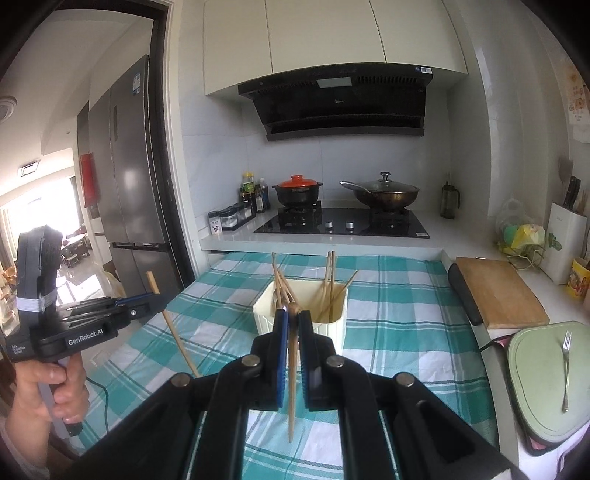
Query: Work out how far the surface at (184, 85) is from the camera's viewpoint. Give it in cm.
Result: Maybe 74.4 cm.
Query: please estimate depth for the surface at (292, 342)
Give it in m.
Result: Its depth is about 0.121 m.
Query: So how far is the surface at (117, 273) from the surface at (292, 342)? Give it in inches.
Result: I'd say 75.7 in.
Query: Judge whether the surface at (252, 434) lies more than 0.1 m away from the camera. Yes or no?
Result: yes
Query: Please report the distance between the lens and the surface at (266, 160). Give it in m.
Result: Approximately 1.348 m.
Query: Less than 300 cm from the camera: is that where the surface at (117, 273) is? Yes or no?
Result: yes
